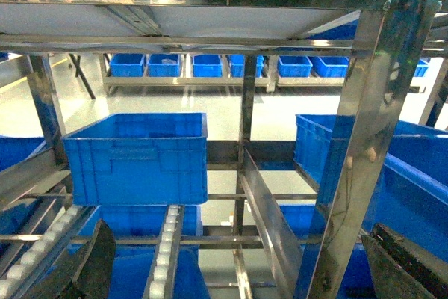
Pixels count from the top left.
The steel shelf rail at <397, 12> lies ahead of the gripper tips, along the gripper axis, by 6.6 inches.
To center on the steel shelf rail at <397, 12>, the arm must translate right.
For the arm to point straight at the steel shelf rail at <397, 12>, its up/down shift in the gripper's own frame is 2.3 inches up.
